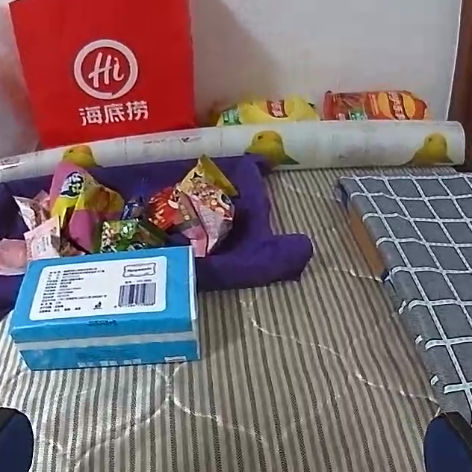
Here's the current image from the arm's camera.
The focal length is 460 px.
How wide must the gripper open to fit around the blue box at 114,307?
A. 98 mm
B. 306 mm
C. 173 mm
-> A. 98 mm
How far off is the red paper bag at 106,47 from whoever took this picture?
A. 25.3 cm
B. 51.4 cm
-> B. 51.4 cm
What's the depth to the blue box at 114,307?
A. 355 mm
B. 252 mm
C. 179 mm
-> A. 355 mm
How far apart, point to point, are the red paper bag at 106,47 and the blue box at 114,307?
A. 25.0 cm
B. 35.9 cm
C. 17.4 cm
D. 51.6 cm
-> B. 35.9 cm
